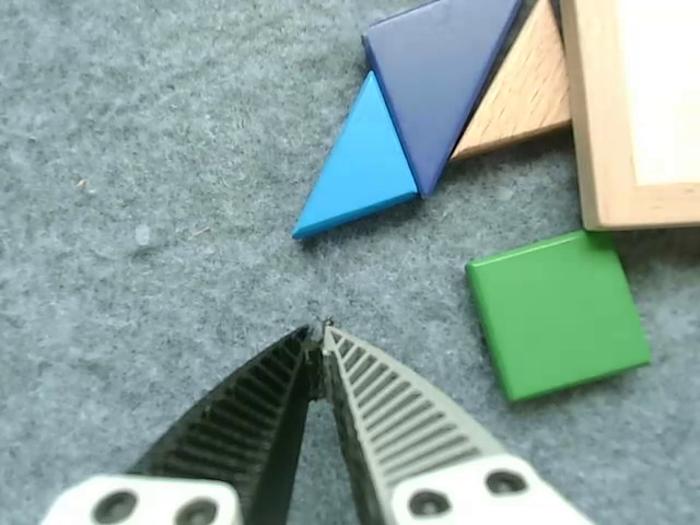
[request] Width across the green square at column 555, row 311, please.
[reply] Around 3.5 cm
[request] Using depth, how far is the green square at column 555, row 311 from the light blue triangle at column 356, row 164?
[reply] Around 6.0 cm
